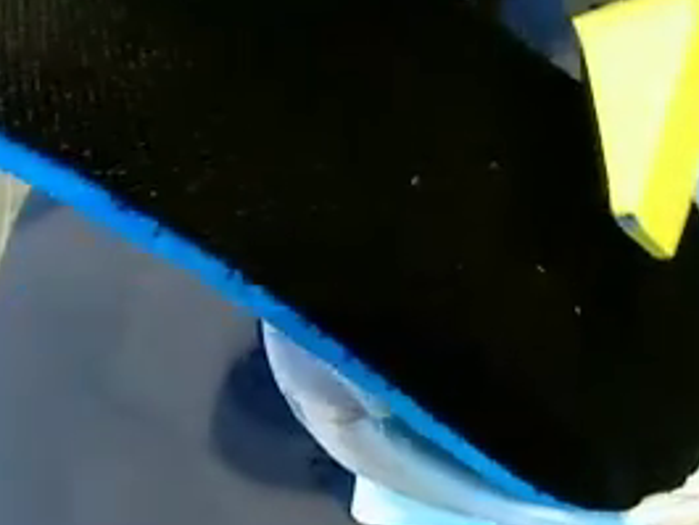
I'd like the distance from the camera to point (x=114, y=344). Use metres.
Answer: 0.246 m
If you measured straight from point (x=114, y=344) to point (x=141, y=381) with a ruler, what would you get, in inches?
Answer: 1.0 in
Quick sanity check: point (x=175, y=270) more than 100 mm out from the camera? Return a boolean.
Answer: true
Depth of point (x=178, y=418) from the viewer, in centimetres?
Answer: 22.0 cm
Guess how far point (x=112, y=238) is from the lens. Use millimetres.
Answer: 276 mm
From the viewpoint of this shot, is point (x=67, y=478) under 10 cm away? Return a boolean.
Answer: false
